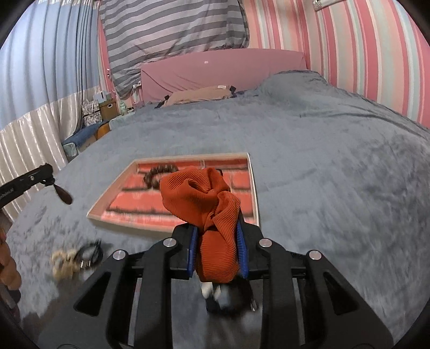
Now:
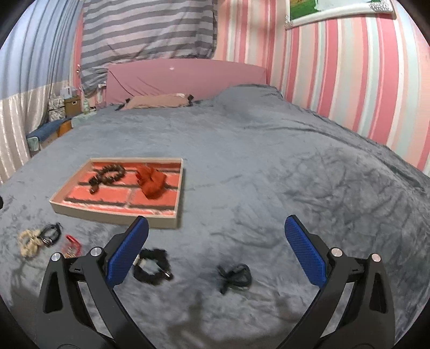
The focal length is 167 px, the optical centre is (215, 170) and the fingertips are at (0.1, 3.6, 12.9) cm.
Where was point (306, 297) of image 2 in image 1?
[386, 307]
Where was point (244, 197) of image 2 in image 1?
[325, 197]
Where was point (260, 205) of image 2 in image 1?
[343, 205]
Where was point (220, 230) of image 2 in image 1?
[309, 240]
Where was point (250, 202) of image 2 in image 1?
[333, 202]
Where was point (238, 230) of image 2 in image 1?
[327, 238]
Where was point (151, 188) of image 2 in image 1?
[219, 192]
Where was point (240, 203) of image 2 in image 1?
[323, 204]
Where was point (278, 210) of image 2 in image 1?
[361, 210]
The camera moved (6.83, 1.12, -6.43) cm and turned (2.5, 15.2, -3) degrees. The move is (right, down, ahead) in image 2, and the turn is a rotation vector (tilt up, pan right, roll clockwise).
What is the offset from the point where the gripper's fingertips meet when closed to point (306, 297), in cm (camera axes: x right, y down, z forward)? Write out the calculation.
Same point in image 1: (386, 307)
Lens distortion: too large to triangulate
Depth by eye ≈ 17.7 cm
Right of the camera ≈ 14.6 cm
Down from the camera ≈ 20.3 cm
Offset = (right, down, depth) - fingertips = (14.6, 20.3, 17.7) - (0.1, 3.6, 12.9) = (14.5, 16.7, 4.8) cm
Between the fingers? no
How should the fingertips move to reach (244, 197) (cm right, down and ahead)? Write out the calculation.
Same point in image 1: (325, 197)
Lens distortion: too large to triangulate
Depth by eye ≈ 38.5 cm
Right of the camera ≈ 6.9 cm
Down from the camera ≈ 6.4 cm
Offset = (right, down, depth) - fingertips = (6.9, 6.4, 38.5) - (0.1, 3.6, 12.9) = (6.8, 2.8, 25.6) cm
Between the fingers? no
